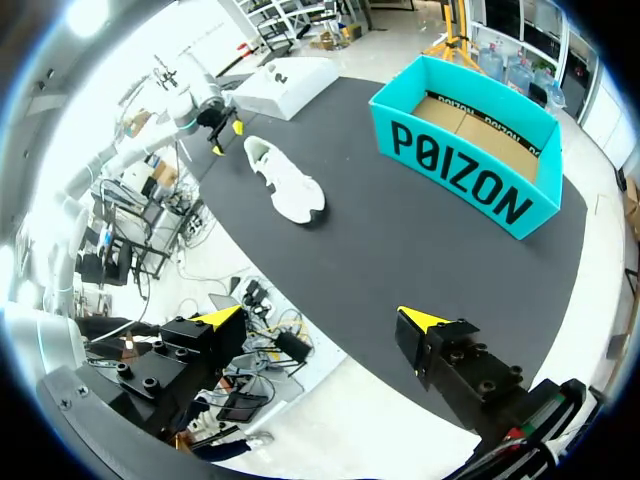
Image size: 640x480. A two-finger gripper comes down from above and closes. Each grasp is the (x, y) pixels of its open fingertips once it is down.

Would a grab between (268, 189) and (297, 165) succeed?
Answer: Yes

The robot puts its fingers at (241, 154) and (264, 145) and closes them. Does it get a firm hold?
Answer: No

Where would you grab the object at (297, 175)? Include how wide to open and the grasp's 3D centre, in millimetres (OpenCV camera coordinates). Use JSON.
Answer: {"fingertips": [[264, 180], [291, 156]], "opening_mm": 90, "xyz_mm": [-108, -166, 496]}

